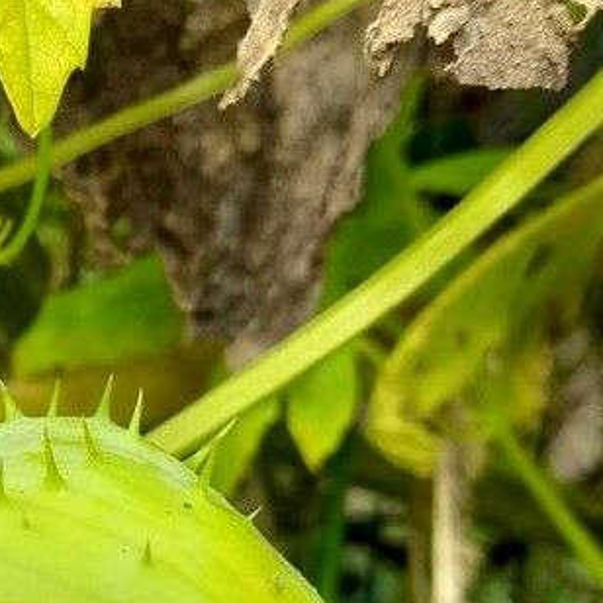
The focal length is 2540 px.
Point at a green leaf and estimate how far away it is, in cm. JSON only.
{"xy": [102, 322], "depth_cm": 51.0}
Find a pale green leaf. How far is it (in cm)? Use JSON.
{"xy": [324, 406], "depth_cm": 46.3}
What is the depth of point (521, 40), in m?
0.365
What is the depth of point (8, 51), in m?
0.373
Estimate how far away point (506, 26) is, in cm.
36.5
